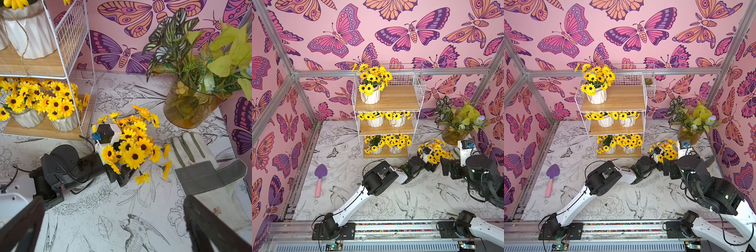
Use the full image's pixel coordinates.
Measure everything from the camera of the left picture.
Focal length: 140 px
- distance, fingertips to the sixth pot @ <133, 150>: 19.0 centimeters.
